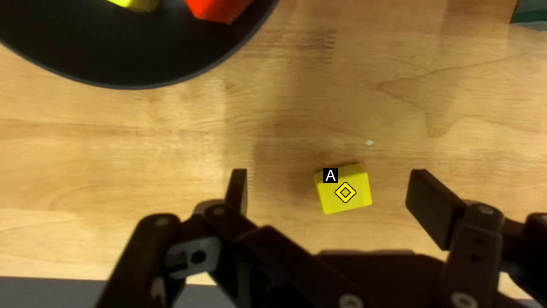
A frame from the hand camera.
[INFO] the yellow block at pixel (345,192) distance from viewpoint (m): 0.233
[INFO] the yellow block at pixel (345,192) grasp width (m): 0.038
